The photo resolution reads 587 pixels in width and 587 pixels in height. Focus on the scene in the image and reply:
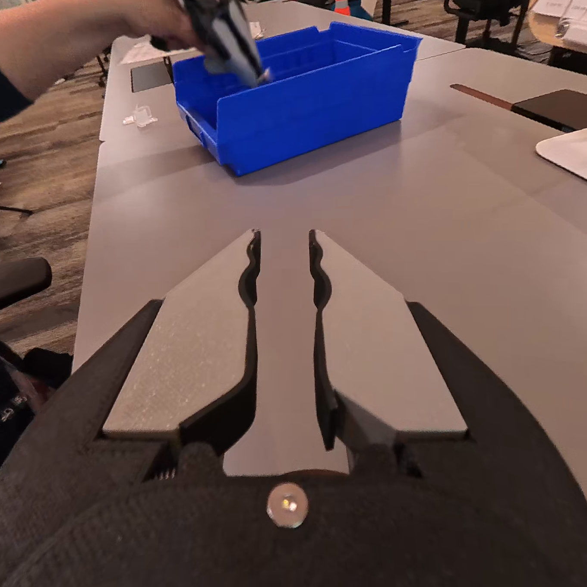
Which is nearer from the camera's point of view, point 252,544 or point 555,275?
point 252,544

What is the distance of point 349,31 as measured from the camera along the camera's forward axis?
0.520 meters

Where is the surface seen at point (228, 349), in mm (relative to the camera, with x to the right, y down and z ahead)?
(-15, 12, 80)

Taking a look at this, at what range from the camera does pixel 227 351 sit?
0.263 ft

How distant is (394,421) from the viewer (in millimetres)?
67

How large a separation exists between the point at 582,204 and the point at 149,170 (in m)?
0.513

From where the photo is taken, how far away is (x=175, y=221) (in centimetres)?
38.9

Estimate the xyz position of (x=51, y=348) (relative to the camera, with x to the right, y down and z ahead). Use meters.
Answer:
(-0.897, 0.198, 1.280)

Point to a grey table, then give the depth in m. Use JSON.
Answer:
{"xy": [431, 232], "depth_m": 0.329}

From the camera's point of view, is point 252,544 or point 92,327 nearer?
point 252,544

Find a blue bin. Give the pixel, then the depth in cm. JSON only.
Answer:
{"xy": [302, 108], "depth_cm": 40.5}

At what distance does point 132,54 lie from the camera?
1041mm

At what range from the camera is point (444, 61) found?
2.136 ft

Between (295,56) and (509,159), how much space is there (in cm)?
37.6

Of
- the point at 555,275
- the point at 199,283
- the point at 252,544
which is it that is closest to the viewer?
the point at 252,544

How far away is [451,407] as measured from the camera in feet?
0.231

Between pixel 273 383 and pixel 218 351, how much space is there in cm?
17.2

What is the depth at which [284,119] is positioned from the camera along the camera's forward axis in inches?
15.89

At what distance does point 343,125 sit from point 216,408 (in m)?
0.469
